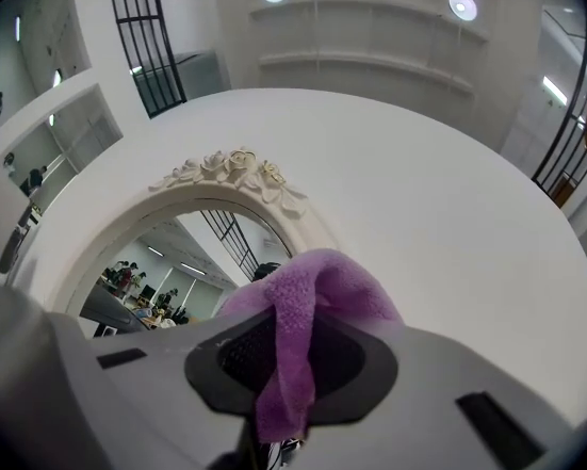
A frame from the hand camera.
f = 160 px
Looking through the camera, point <309, 221> is about 17cm away.
Compared with the cloth at pixel <298, 323>, point <230, 172> is farther from the lens by 14cm.
Relative to the camera, point <184, 196> sits at a depth of 26cm.
